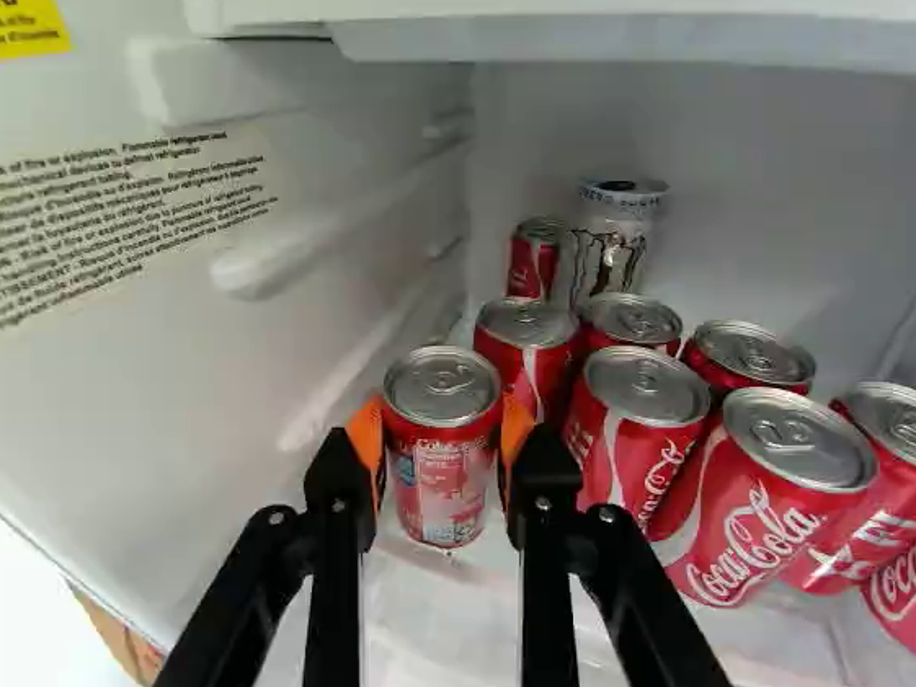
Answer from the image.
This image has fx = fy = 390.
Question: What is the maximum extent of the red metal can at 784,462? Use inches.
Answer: It's 4.2 inches long.

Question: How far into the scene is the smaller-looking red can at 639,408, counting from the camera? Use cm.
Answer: 16.5 centimetres from the camera.

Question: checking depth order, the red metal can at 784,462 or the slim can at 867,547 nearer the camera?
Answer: The red metal can is closer.

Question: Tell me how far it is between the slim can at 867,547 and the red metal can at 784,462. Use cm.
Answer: My estimate is 7.9 centimetres.

